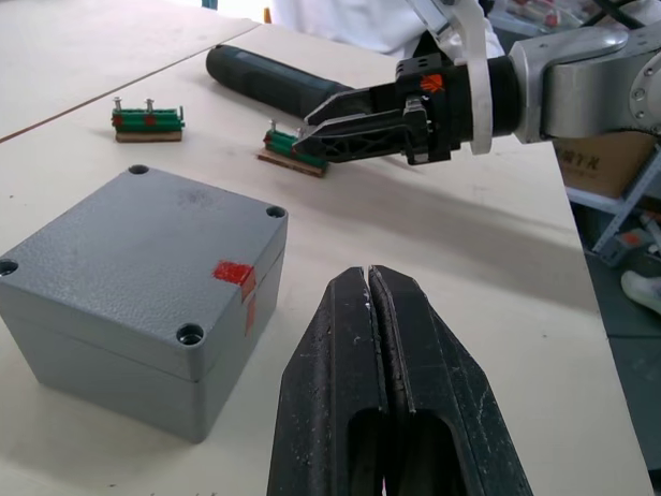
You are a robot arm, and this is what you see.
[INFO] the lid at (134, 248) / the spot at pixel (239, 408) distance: 73 mm.
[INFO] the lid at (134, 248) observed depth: 142 mm.
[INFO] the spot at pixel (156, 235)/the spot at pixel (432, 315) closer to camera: The spot at pixel (432, 315).
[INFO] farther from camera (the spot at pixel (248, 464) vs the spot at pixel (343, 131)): The spot at pixel (343, 131).
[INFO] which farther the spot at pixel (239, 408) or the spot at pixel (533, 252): The spot at pixel (533, 252).
